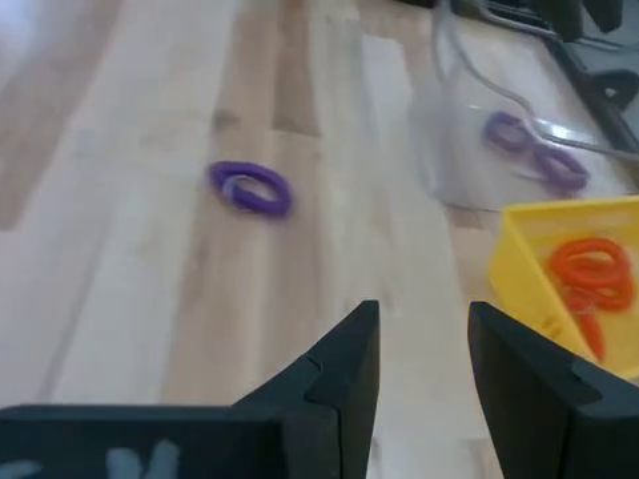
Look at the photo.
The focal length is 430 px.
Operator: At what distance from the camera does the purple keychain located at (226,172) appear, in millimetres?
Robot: around 290 millimetres
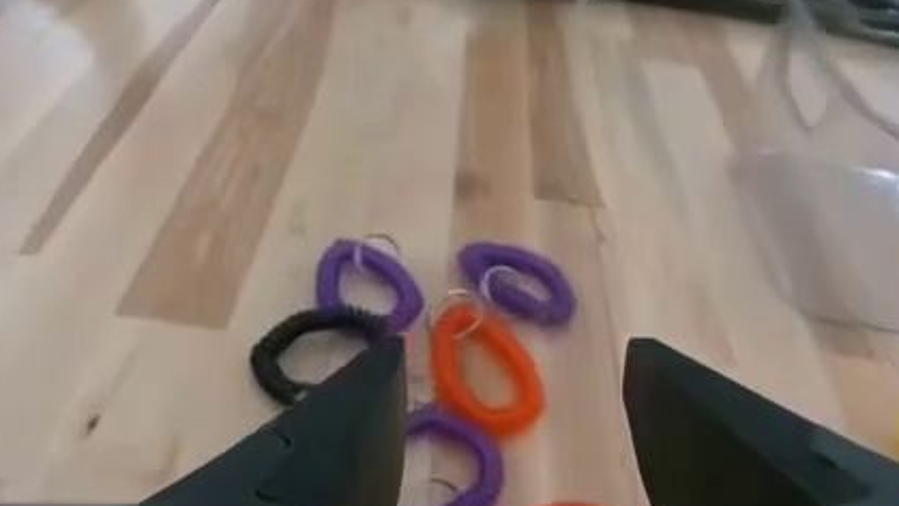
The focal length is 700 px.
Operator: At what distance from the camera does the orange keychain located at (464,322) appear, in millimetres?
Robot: around 301 millimetres
